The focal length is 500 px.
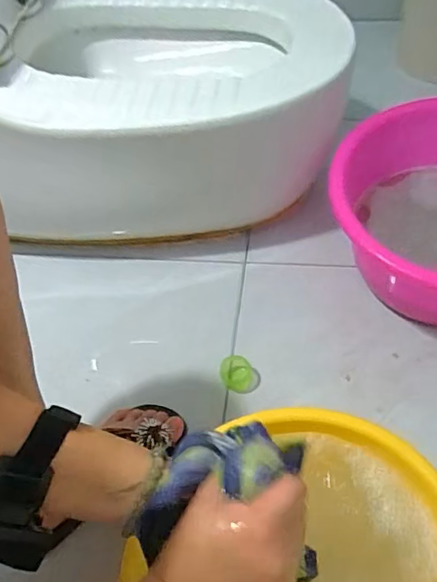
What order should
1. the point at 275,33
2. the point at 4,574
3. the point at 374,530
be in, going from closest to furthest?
1. the point at 374,530
2. the point at 4,574
3. the point at 275,33

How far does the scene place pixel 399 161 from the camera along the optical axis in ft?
2.761

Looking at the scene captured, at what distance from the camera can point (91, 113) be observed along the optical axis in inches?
28.79

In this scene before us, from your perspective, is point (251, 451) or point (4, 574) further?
point (4, 574)

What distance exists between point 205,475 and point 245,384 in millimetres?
400

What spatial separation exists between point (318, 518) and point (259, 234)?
523 mm

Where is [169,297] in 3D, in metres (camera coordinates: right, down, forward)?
(-0.080, 0.016, 0.855)

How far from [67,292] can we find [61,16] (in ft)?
1.436

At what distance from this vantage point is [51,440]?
338mm

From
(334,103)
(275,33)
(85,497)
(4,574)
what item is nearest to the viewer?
(85,497)

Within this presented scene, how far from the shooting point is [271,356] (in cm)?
76.9

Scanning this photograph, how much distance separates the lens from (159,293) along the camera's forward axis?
0.861 m

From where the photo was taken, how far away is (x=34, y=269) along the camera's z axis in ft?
2.945

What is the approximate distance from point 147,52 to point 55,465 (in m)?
0.797

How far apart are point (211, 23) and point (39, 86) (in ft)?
1.007

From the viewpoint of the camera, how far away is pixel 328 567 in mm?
491

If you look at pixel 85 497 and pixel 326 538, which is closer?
pixel 85 497

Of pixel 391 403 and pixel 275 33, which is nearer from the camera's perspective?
pixel 391 403

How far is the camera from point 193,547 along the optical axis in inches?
11.63

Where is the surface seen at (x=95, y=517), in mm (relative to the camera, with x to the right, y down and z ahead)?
(-87, 160, 340)

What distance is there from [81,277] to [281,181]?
0.371 meters

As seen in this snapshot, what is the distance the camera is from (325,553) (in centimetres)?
49.8

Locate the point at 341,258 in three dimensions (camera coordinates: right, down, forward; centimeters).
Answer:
(21.1, -5.2, 85.8)
